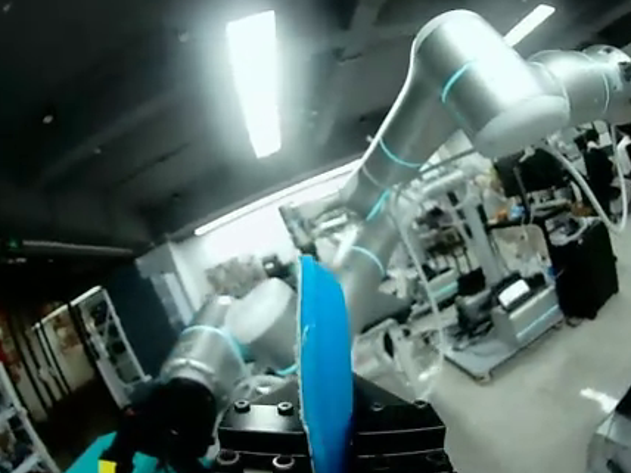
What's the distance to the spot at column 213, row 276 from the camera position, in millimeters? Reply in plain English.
Seen from the camera, the spot at column 213, row 276 lies at a depth of 6888 mm.
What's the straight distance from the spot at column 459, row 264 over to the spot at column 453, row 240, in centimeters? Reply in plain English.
The real-world distance between the spot at column 459, row 264 and the spot at column 453, row 240 is approximately 71.8 cm.
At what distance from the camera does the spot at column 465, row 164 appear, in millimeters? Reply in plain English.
The spot at column 465, row 164 sits 1753 mm from the camera.
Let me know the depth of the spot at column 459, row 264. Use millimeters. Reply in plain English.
The spot at column 459, row 264 lies at roughly 3411 mm from the camera.
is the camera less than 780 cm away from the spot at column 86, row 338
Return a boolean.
true
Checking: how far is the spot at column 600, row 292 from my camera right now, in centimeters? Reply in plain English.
The spot at column 600, row 292 lies at roughly 142.1 cm from the camera.
